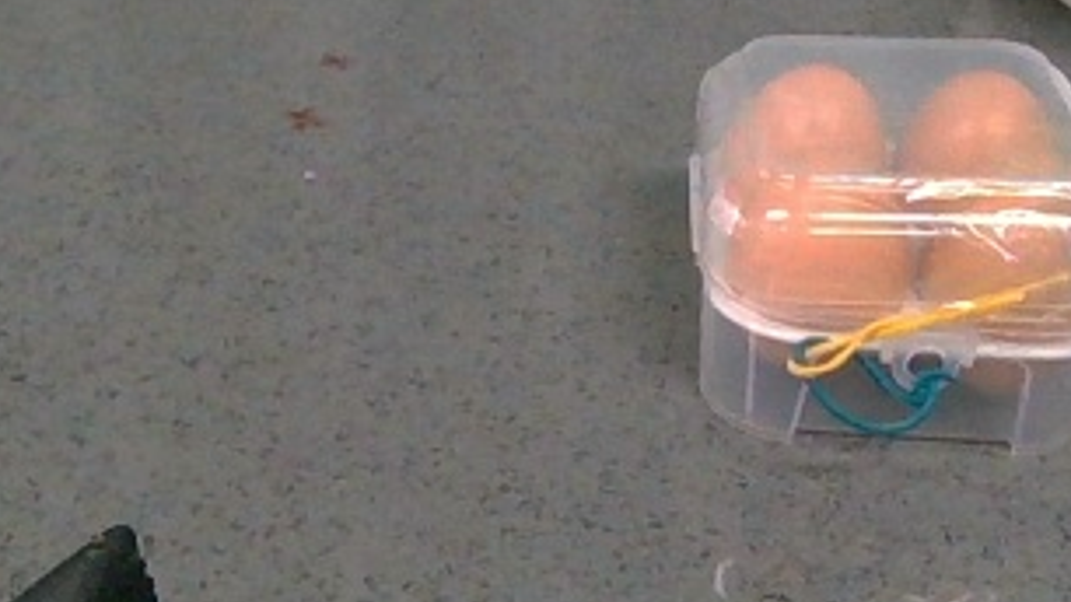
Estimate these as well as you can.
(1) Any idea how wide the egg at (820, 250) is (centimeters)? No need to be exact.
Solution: 4
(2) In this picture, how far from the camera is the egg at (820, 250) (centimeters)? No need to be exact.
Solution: 31
